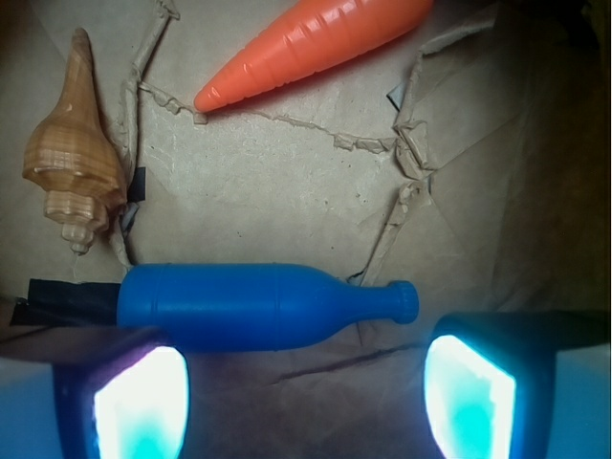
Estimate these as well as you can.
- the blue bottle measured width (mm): 30
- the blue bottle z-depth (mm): 105
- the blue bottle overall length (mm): 110
